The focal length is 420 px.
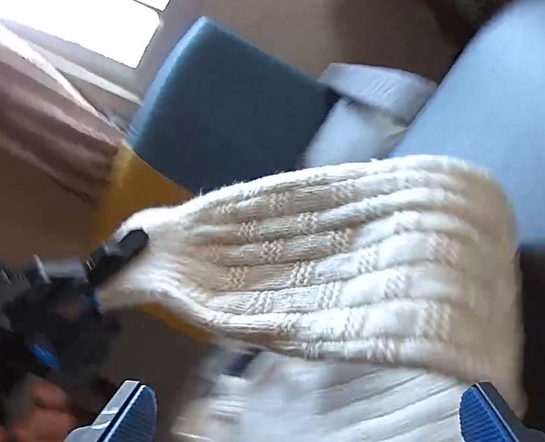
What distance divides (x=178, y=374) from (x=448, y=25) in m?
1.36

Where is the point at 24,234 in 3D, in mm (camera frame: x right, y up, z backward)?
(-872, -23, -1289)

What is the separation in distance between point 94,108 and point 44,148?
0.20m

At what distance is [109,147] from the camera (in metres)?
1.15

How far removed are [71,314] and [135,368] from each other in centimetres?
106.1

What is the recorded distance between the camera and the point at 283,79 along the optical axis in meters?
0.96

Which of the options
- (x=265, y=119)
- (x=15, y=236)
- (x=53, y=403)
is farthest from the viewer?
(x=15, y=236)

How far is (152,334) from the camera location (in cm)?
114.8

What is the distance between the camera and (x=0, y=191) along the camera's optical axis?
1236mm

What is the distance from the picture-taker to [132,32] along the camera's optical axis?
3.979 feet

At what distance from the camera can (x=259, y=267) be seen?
239mm

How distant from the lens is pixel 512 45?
330mm

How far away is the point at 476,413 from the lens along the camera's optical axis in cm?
9.5

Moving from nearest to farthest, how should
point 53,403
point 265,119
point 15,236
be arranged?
point 53,403 < point 265,119 < point 15,236

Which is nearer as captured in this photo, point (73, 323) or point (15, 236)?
point (73, 323)

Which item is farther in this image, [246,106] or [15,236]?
[15,236]

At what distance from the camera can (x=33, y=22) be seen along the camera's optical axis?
45.23 inches

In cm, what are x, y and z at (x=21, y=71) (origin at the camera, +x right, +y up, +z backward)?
(-75.1, 46.5, -103.8)

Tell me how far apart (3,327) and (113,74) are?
1.21 metres

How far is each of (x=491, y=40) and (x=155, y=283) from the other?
39.8cm

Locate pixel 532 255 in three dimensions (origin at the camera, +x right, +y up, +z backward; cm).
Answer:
(15.3, -1.7, -21.3)

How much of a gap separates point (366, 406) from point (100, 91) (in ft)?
4.04

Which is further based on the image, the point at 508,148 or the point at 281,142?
the point at 281,142
